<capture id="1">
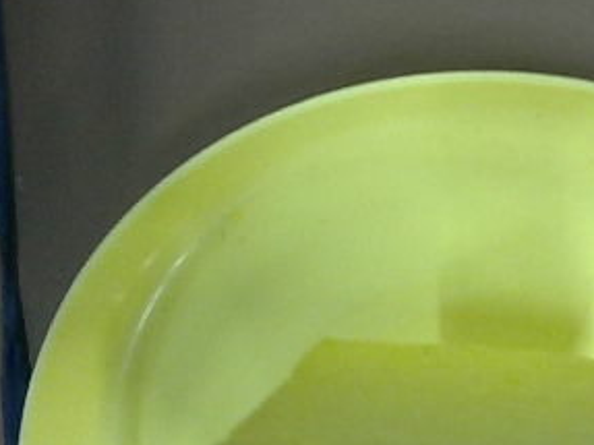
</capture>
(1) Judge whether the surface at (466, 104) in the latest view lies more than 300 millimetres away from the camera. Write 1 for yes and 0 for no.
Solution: 0
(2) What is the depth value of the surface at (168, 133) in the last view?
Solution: Around 201 millimetres.
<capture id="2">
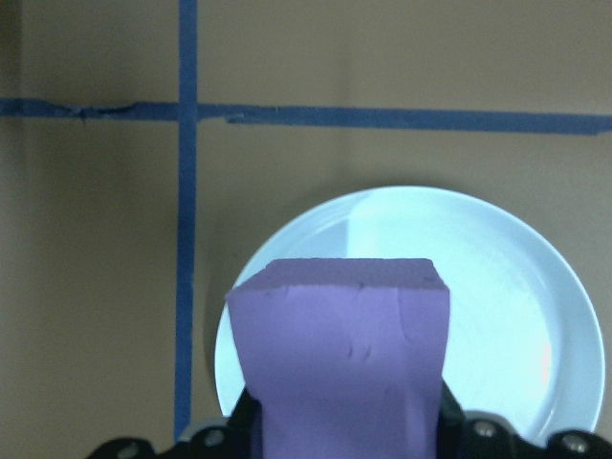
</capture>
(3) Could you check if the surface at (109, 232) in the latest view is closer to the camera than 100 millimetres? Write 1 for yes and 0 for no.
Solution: 0
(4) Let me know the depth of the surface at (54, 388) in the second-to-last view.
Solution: About 202 millimetres.
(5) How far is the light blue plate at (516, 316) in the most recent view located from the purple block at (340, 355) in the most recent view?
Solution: ~140 millimetres
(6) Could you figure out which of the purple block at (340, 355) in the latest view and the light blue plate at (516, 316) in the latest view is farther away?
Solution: The light blue plate is farther.
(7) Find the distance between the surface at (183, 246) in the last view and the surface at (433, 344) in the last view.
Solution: Roughly 161 millimetres in a straight line.
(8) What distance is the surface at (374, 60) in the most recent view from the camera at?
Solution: Depth: 220 millimetres.
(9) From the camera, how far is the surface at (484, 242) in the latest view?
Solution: It's 217 millimetres away.
